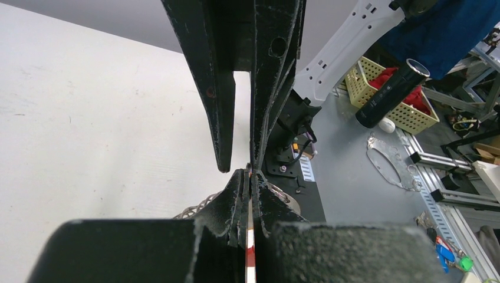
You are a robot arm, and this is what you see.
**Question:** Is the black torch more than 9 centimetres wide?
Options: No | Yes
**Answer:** No

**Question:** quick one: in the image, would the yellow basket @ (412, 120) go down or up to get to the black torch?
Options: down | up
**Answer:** up

